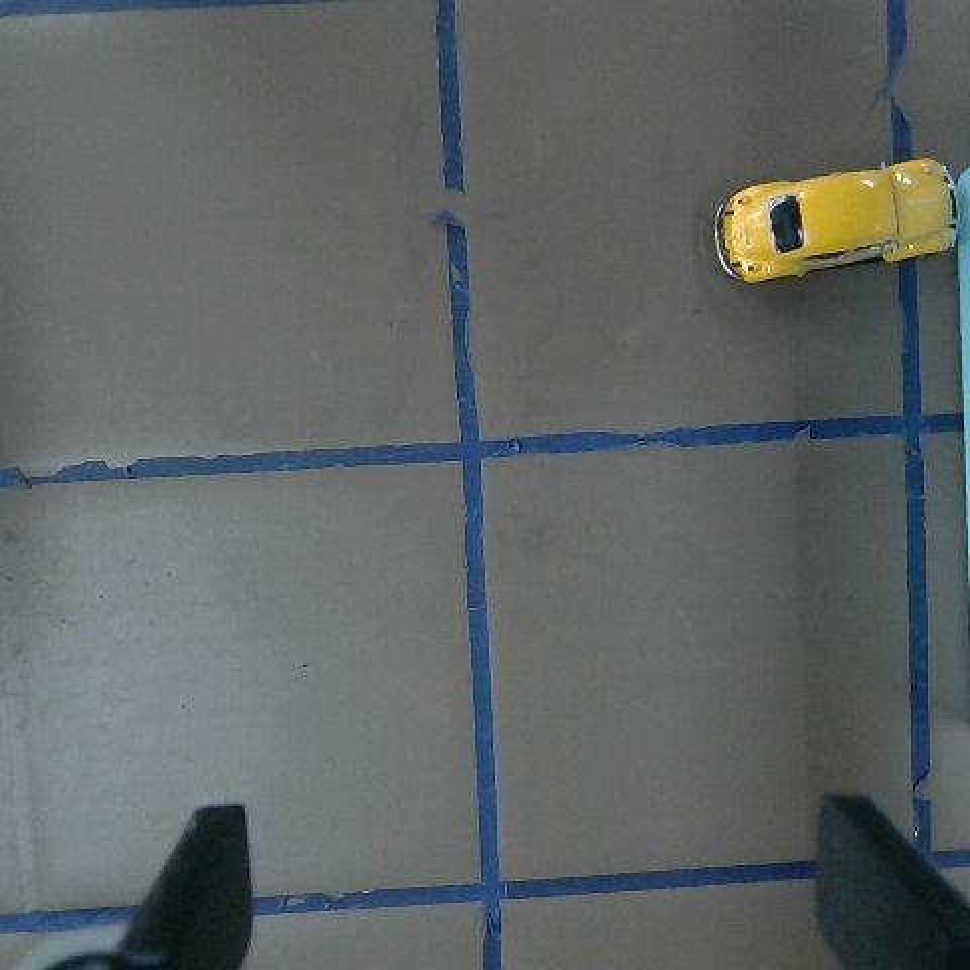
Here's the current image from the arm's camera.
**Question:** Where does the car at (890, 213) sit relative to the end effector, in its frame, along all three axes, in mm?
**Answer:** 197 millimeters to the right, 162 millimeters up and 308 millimeters forward.

